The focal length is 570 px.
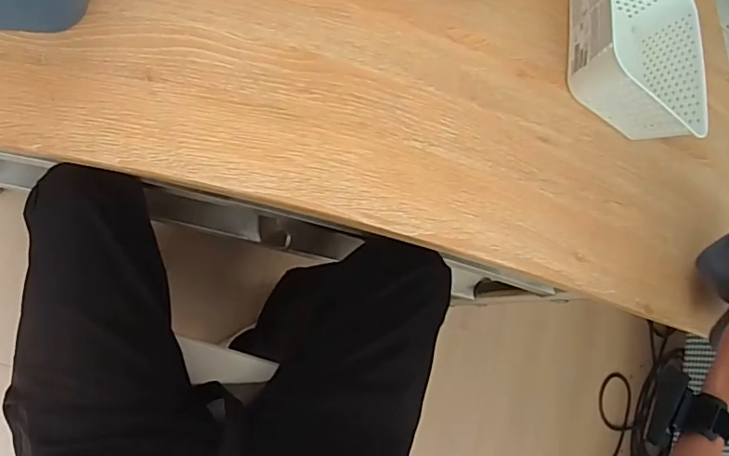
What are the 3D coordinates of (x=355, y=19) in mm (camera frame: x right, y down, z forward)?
(3, -181, 486)

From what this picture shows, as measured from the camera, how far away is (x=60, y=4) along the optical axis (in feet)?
1.269

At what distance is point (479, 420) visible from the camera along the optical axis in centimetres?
125.3

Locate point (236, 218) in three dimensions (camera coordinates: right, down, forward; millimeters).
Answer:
(-236, -17, 1036)

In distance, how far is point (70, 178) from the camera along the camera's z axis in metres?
0.601

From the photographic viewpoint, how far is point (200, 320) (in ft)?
3.853

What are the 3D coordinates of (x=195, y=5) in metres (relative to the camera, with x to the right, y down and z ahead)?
(-0.125, -0.186, 0.434)

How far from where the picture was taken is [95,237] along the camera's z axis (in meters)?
0.601

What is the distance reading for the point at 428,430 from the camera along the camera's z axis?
119.7cm

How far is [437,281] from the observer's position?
808 millimetres

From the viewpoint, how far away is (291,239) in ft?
3.502

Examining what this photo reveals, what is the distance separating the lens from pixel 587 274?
540 mm
